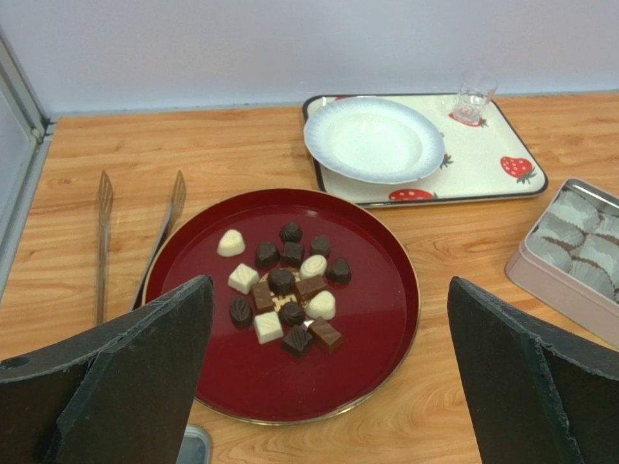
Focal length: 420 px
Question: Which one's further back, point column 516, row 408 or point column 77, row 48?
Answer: point column 77, row 48

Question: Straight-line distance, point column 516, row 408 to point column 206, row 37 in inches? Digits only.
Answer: 27.0

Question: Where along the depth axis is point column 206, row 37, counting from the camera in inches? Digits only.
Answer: 25.6

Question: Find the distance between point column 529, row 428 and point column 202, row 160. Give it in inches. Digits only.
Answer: 23.7

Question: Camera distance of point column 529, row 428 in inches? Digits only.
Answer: 3.3

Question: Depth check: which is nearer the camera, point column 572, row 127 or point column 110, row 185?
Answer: point column 110, row 185

